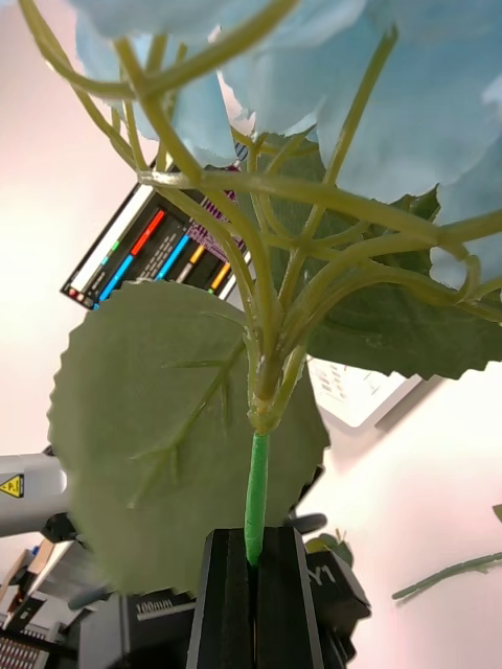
* **the surface at (450, 505) range from camera:** 48cm
* **the surface at (35, 575) range from camera:** 302cm
* **Euclidean distance the surface at (450, 505) to the surface at (25, 548):** 372cm
* **the surface at (395, 433) depth estimate:** 62cm
